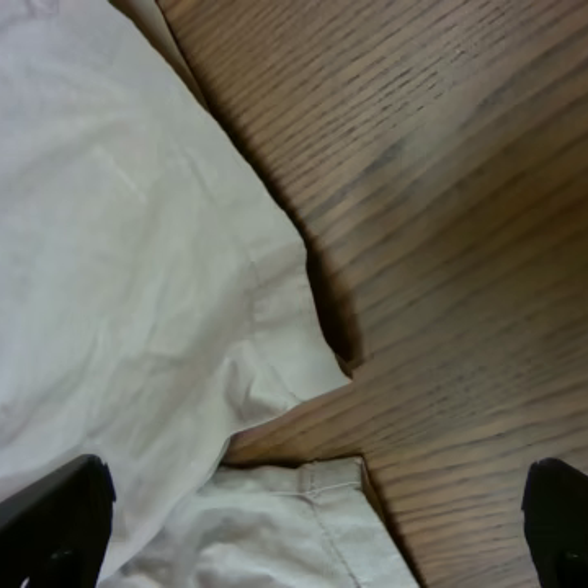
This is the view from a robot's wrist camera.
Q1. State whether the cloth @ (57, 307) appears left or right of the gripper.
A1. Left

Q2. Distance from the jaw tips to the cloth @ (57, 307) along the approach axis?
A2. 18.0 cm

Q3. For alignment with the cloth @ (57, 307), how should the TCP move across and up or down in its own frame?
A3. Left: 13.9 cm, down: 5.3 cm

